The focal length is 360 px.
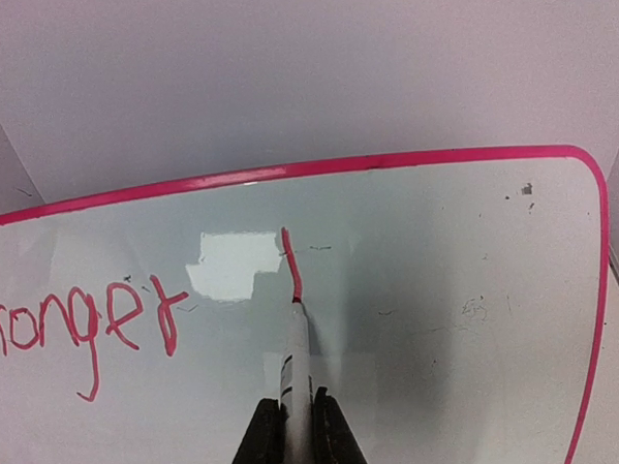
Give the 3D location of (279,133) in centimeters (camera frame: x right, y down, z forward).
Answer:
(-4.3, -14.1, 49.9)

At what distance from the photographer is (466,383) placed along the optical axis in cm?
14.6

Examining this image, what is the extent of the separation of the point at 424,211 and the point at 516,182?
0.149ft

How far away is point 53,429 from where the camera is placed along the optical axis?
0.15 meters

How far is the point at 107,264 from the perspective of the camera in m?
0.14

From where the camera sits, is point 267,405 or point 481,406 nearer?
point 267,405

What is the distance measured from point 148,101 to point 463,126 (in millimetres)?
465

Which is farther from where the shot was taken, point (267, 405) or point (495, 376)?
point (495, 376)

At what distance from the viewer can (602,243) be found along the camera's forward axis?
13.6 centimetres

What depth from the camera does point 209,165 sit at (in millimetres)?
565

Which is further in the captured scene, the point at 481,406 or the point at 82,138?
the point at 82,138

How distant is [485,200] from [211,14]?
41.1 cm

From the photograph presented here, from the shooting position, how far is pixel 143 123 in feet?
1.71

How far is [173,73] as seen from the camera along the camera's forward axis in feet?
1.49

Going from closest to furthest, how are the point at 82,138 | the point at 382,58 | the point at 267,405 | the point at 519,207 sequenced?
1. the point at 267,405
2. the point at 519,207
3. the point at 382,58
4. the point at 82,138

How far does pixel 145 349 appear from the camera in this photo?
148 millimetres

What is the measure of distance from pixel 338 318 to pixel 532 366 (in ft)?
0.34

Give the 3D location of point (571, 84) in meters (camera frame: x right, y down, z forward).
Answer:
(0.342, -0.191, 0.349)

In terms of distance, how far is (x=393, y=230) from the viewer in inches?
5.55

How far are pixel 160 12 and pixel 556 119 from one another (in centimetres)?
55.1

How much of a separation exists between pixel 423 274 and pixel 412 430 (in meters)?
0.08

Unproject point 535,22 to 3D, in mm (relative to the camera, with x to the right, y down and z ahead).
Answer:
(269, -246, 311)

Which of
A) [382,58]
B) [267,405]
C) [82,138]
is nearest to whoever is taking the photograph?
[267,405]
